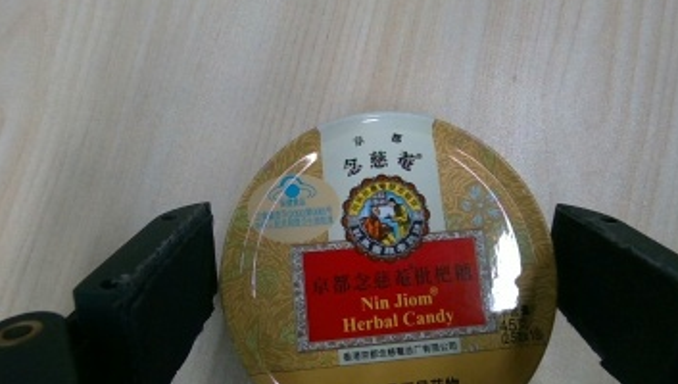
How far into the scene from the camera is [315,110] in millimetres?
117

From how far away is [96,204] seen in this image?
0.112 metres

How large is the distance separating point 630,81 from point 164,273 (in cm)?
13.3

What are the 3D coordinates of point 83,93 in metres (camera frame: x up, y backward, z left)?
(0.028, -0.117, 0.071)

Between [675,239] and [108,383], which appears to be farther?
[675,239]

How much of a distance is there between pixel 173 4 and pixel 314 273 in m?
0.091

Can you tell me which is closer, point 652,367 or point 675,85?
point 652,367

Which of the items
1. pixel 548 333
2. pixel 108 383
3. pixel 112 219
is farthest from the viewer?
pixel 112 219

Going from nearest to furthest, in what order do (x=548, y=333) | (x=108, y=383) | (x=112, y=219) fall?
(x=108, y=383)
(x=548, y=333)
(x=112, y=219)

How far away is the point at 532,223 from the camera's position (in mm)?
89

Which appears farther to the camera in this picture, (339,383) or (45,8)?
(45,8)

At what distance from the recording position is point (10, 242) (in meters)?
0.109

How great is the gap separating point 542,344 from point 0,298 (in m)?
0.131

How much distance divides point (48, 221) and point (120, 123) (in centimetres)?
3.2

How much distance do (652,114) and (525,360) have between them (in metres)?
0.085

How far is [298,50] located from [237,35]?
0.060ft

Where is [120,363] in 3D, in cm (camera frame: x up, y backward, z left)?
(-2.6, -6.3, 3.3)

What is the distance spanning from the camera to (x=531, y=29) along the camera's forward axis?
0.123 meters

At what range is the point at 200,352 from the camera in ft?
0.345

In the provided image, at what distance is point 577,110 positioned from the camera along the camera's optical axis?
0.118 meters

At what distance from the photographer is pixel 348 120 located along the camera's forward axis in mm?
93

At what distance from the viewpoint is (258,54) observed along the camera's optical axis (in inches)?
4.73

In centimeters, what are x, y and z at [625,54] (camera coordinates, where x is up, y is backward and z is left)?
(4.1, -12.2, -8.4)
